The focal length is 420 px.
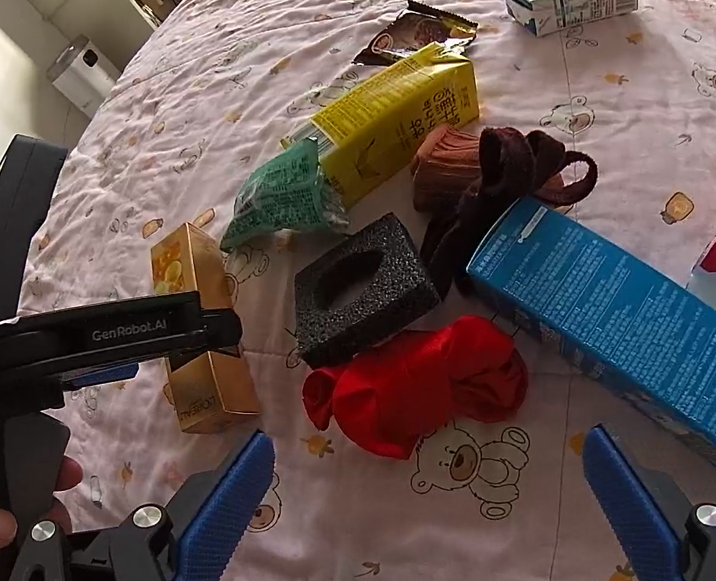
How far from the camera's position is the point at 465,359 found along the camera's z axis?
6.36 inches

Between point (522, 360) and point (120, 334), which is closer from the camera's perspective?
point (120, 334)

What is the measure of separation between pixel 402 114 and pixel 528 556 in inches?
9.48

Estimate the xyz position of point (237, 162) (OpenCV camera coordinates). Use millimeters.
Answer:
(-100, -103, 317)

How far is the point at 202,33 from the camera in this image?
1.606ft

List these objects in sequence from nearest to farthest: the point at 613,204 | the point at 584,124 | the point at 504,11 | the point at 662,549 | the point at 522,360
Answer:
the point at 662,549, the point at 522,360, the point at 613,204, the point at 584,124, the point at 504,11

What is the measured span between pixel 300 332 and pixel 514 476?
0.397ft

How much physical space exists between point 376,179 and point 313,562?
0.22 m

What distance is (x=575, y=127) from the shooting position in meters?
0.22

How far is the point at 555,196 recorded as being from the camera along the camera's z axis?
0.18 metres

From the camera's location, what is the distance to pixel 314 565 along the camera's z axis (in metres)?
0.18

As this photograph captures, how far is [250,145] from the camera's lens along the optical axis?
320 millimetres

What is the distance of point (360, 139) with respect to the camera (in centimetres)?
22.1

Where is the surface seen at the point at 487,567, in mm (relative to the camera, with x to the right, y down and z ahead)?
(55, 128, 154)

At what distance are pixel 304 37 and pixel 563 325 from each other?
38.6 cm

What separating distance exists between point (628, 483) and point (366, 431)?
115 millimetres

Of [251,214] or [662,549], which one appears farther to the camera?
[251,214]

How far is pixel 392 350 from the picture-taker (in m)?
0.18

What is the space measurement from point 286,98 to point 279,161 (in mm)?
158

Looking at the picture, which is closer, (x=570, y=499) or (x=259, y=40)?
(x=570, y=499)

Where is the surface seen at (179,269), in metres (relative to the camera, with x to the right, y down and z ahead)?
(-0.111, -0.014, 0.242)

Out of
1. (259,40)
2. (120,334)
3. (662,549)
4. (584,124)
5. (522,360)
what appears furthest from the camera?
(259,40)

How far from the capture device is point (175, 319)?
0.496ft
